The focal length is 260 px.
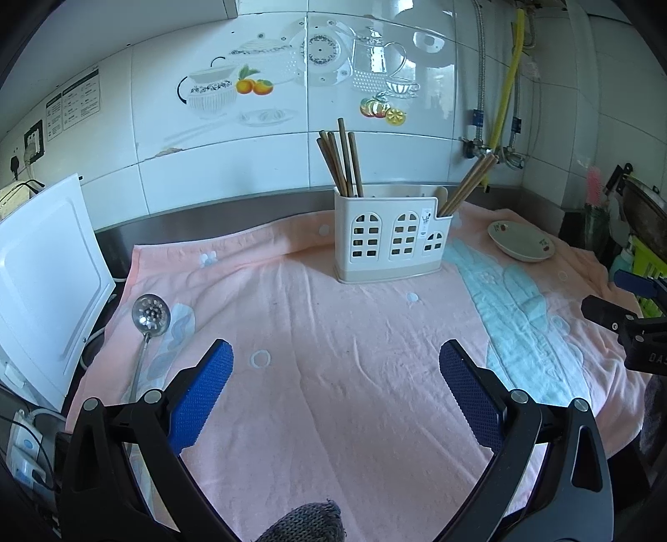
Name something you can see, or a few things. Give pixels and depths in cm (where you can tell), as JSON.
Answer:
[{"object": "pink towel", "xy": [334, 334], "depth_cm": 32.1}, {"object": "perforated metal skimmer spoon", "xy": [148, 323], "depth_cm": 29.1}, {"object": "white appliance", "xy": [42, 284]}, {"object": "shallow flowered dish", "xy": [521, 242], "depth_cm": 51.7}, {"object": "white utensil holder", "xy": [390, 238], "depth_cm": 37.6}]

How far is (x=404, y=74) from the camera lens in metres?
0.387

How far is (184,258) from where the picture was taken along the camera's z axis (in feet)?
1.398

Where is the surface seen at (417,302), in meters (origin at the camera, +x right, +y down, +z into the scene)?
(0.123, 0.049, 0.373)

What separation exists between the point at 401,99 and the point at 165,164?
1.530 ft

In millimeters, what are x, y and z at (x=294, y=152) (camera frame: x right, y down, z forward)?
(-75, -214, 430)

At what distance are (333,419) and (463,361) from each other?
0.605ft

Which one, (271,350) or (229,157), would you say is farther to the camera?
(229,157)

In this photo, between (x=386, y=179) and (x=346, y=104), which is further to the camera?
(x=386, y=179)

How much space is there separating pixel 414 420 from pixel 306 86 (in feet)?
1.681

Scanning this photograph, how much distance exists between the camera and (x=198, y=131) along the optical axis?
1.160ft

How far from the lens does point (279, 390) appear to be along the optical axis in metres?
0.250

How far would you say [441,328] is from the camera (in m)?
0.325

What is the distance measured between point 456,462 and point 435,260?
33.1cm

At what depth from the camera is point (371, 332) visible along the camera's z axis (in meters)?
0.324

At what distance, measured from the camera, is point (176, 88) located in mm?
293

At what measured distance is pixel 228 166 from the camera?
0.407m

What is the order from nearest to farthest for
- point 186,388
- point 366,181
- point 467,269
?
point 186,388 < point 467,269 < point 366,181
